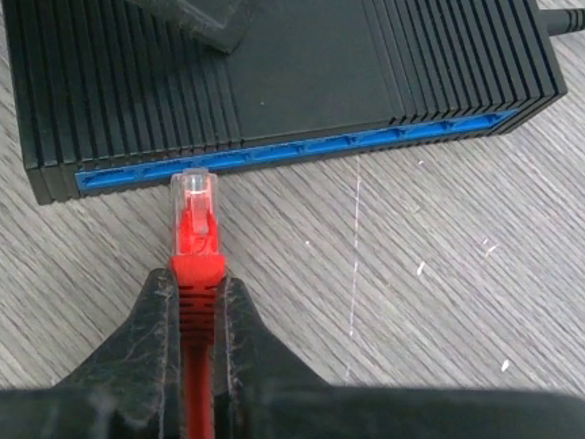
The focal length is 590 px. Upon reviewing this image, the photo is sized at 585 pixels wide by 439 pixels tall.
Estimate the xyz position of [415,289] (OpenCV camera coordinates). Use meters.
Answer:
(0.033, 0.019, 0.168)

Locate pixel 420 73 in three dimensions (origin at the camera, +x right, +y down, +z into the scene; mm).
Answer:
(32, -37, 154)

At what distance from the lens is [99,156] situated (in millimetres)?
126

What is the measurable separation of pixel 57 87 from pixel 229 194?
0.177 ft

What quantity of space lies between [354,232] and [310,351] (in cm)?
3.5

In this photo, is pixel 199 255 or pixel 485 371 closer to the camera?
pixel 199 255

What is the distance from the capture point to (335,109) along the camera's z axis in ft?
0.478

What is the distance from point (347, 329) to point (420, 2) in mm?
88

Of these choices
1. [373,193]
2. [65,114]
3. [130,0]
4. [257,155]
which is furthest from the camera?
[373,193]

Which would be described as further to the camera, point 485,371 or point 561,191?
point 561,191

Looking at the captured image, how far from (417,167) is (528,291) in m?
0.047

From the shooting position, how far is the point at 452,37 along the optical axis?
0.518 ft

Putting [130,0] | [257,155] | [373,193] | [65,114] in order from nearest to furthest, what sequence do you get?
[130,0] < [65,114] < [257,155] < [373,193]

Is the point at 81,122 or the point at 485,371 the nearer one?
the point at 81,122

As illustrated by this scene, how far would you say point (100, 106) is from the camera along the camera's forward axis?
0.426 feet

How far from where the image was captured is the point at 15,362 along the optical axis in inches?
5.32

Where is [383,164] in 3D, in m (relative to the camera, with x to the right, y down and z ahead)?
(0.026, -0.016, 0.175)

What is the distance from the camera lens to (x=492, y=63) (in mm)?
159

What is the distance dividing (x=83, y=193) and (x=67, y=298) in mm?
27

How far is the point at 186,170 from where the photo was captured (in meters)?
0.135

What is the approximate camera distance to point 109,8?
0.443 feet

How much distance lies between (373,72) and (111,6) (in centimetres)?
6.6

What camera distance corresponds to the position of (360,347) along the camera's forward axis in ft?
0.523
